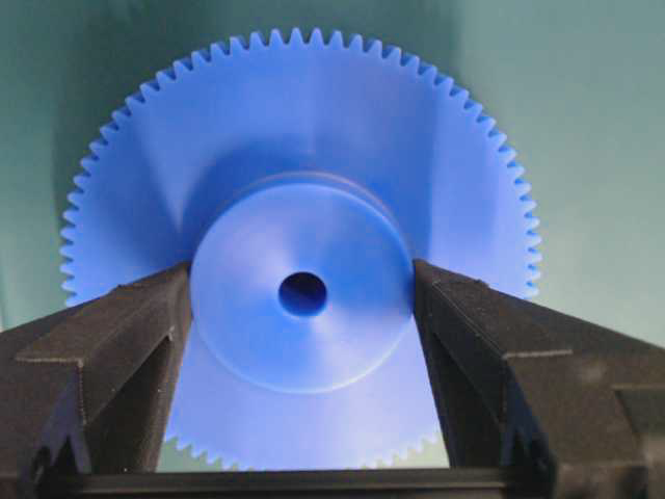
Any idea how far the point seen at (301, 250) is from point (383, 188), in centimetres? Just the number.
2.7
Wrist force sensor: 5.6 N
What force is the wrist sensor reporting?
5.6 N
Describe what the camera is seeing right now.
A blue toothed wheel with a raised round hub sits in the middle of the view, against a plain greenish surface. Dark gripper fingers reach in from the lower left and lower right, one on each side of the hub.
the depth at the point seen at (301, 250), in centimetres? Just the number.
15.6
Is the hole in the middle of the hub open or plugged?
The hole looks open, with nothing filling it.
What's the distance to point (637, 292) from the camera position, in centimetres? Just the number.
20.1
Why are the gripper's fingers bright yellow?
They aren't yellow; the fingers are dark, close to black.
